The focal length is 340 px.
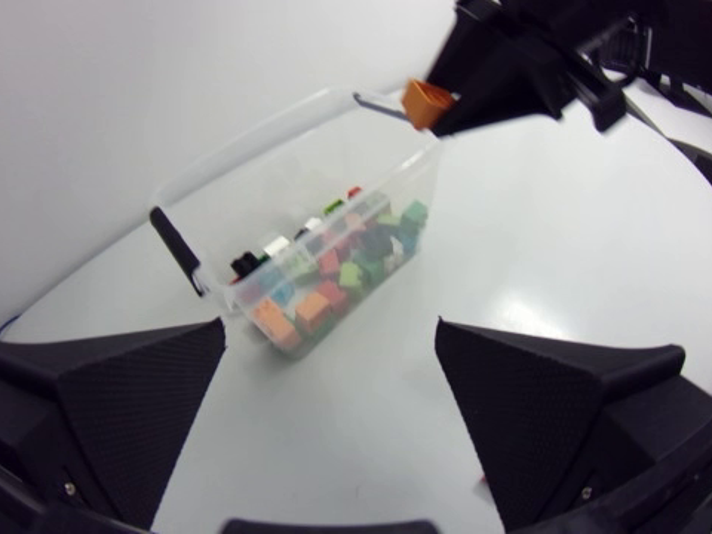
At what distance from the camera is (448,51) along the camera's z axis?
0.182 metres

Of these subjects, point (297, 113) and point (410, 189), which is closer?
point (410, 189)

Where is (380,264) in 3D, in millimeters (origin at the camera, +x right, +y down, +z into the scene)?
(27, -2, 373)

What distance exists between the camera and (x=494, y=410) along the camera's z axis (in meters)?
0.074

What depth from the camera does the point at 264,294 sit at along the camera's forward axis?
21.8cm

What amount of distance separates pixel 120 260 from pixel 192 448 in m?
0.373

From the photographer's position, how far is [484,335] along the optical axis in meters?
0.081

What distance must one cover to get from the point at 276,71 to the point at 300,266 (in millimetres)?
503

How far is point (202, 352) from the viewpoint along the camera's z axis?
8.7 centimetres

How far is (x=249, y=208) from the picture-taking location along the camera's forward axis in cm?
38.8

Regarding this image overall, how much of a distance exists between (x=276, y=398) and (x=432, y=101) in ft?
1.030

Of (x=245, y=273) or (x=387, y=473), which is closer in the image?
(x=387, y=473)

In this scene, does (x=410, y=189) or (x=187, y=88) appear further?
(x=187, y=88)

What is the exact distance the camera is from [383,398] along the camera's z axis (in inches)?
12.87

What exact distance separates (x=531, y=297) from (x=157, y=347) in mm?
406

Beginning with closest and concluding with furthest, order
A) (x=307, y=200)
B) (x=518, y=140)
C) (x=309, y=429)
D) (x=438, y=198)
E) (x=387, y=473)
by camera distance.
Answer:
(x=387, y=473), (x=309, y=429), (x=307, y=200), (x=438, y=198), (x=518, y=140)

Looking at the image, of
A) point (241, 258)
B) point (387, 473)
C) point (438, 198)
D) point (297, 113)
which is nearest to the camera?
point (387, 473)

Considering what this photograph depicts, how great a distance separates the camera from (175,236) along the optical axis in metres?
0.238

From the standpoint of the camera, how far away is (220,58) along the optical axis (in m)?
0.465

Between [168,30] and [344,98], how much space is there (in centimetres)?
32.5

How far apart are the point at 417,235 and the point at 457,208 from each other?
0.114 meters

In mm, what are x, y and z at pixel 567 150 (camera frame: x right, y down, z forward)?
(429, -221, 548)

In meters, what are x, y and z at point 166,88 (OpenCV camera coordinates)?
(-0.312, -0.295, 0.437)
